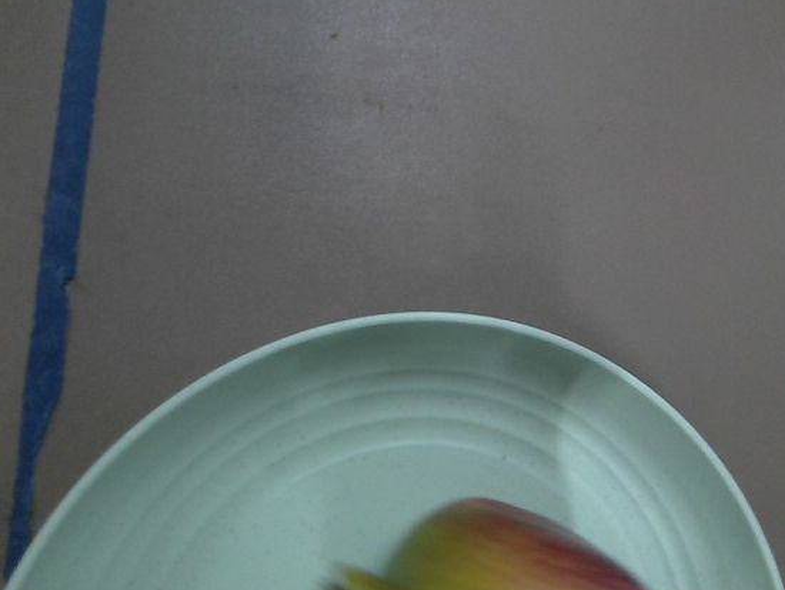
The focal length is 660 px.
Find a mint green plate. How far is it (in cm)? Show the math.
Location: (293, 465)
Endpoints: (92, 469), (724, 469)
Span in the image = 724 - 92 = 632 px
True span: about 18.0 cm
Depth = focal length * true span / span in the image = 660 * 18.0 / 632 = 18.8 cm
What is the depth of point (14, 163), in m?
0.20
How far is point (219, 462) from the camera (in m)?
0.19
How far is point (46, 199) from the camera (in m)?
0.20
